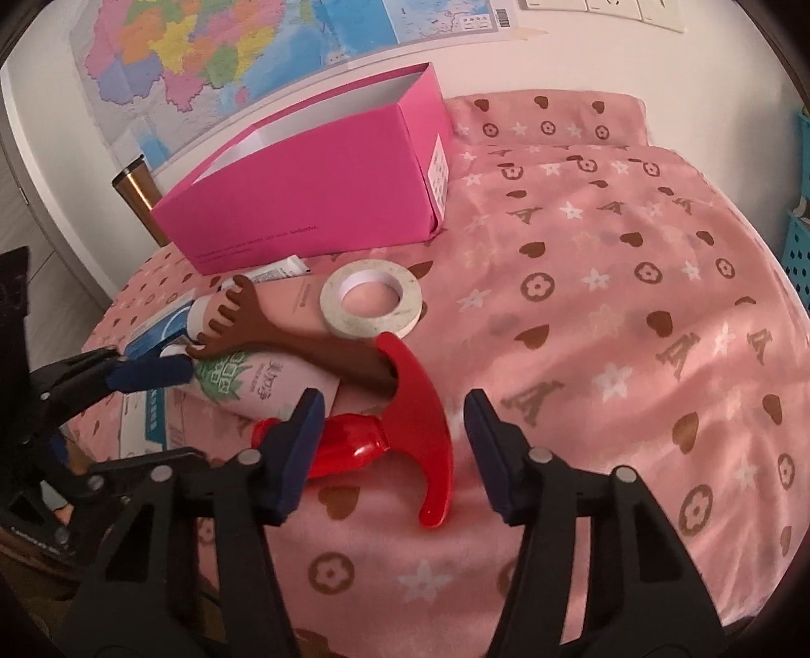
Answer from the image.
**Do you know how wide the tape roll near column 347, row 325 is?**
Roughly 5.8 centimeters.

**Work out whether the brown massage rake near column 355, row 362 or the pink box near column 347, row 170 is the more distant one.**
The pink box.

